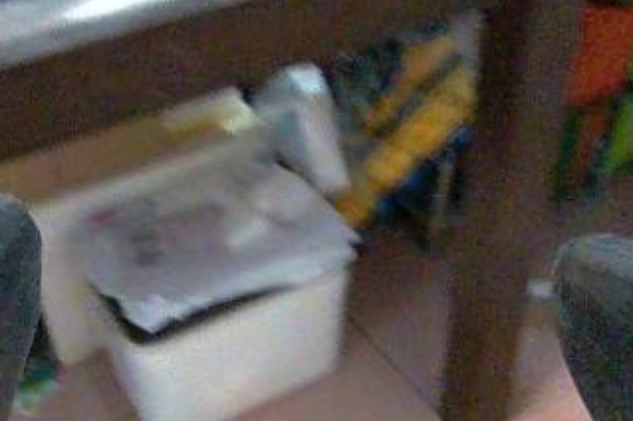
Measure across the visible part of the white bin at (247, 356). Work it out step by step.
True size ≈ 30.7 cm
Edges: (117, 374), (339, 345)
Size in pixels = √((339 − 117)² + (374 − 345)²) = 224 px
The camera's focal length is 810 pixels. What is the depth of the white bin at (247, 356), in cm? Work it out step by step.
Depth = focal length × true size / size in pixels = 810 × 30.7 / 224 = 111.0 cm
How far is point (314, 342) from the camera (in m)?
1.090
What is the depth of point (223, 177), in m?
1.071
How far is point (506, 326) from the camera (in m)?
0.924
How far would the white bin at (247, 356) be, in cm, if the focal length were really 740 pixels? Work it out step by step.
Depth = focal length × true size / size in pixels = 740 × 30.7 / 224 = 101.4 cm
